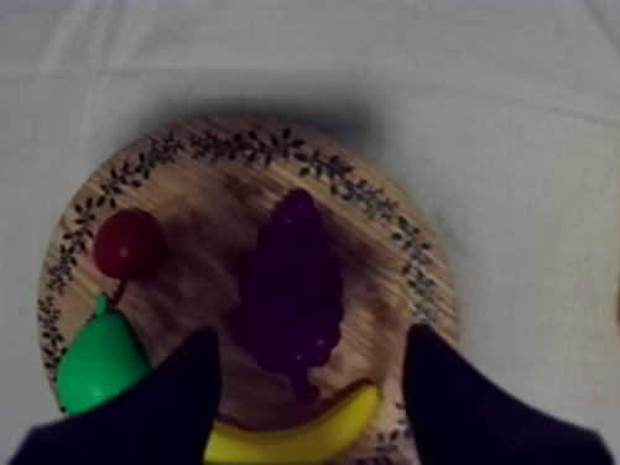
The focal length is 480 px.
- Would you say the pear located at x=99, y=364 sits under 12 centimetres away from the camera? True or false?
- false
- Compute the depth of the spot at x=288, y=210 in camera coordinates. In centimeters, please. Tell me briefly.
- The z-distance from the camera to the spot at x=288, y=210 is 29.4 centimetres.
- depth from camera for the spot at x=495, y=332
In centimeters, please. Tell me briefly.
- The camera sees the spot at x=495, y=332 at a depth of 31.8 centimetres.
- How far away from the viewer does the banana located at x=297, y=439 sit? In centimeters, please. Tell me briefly.
- The banana located at x=297, y=439 is at a depth of 29.5 centimetres.
